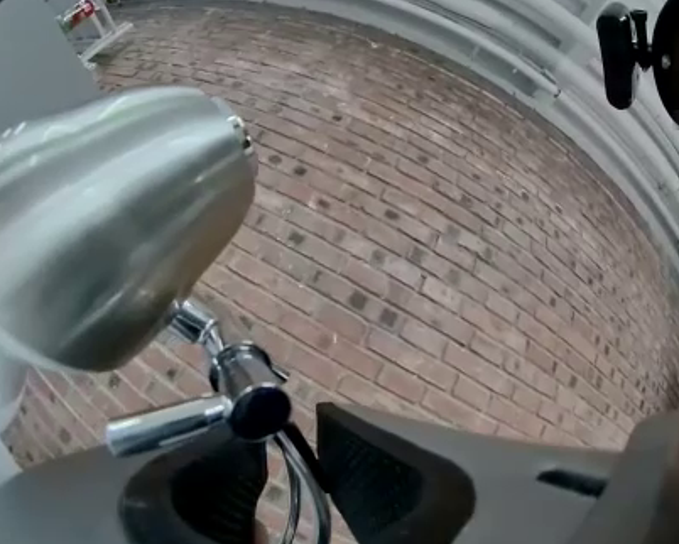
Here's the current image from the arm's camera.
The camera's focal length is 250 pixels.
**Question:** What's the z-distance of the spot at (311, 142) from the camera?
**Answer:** approximately 693 mm

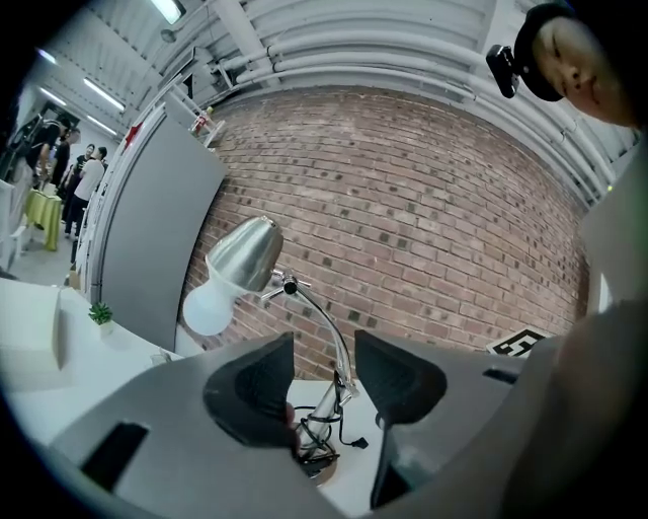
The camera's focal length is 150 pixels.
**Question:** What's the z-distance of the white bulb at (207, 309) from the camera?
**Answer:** approximately 111 mm

